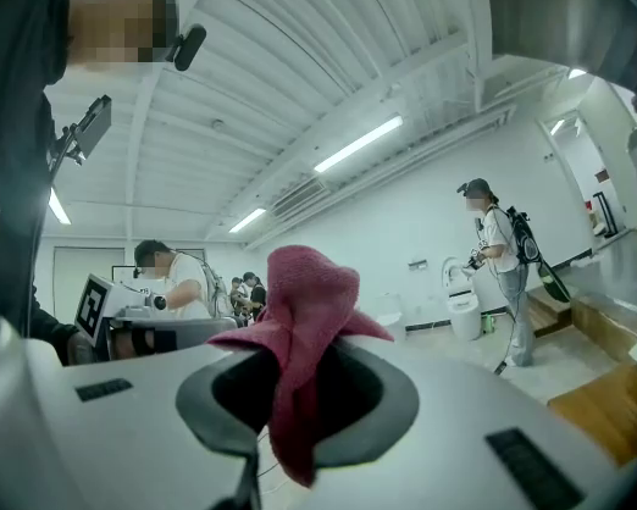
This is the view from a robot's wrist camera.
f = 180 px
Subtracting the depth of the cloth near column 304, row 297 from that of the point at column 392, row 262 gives 3.01 metres.
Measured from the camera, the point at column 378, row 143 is 2.58 metres away.
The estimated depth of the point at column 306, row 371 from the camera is 0.09 metres.
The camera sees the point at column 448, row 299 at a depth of 2.32 metres.
